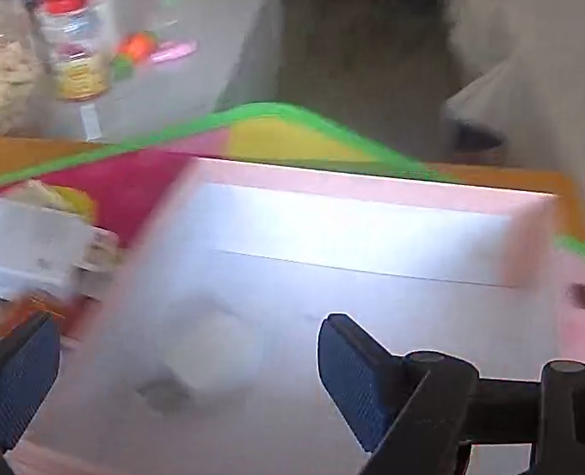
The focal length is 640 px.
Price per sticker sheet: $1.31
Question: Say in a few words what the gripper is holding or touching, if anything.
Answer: Nothing that can be seen

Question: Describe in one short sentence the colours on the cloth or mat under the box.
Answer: It has patches of dark pink and yellow with a bright green edge.

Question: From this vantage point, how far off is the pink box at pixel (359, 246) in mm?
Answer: Measured from the camera, the pink box at pixel (359, 246) is 360 mm away.

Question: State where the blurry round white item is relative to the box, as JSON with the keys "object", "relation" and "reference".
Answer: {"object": "round white item", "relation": "in", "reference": "box"}

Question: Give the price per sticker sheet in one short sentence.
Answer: Each sticker sheet costs $1.31.

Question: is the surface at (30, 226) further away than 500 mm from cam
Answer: no

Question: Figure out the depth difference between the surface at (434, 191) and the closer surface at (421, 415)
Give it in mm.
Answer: The camera's distance to the surface at (434, 191) is greater than its distance to the surface at (421, 415) by 247 mm.

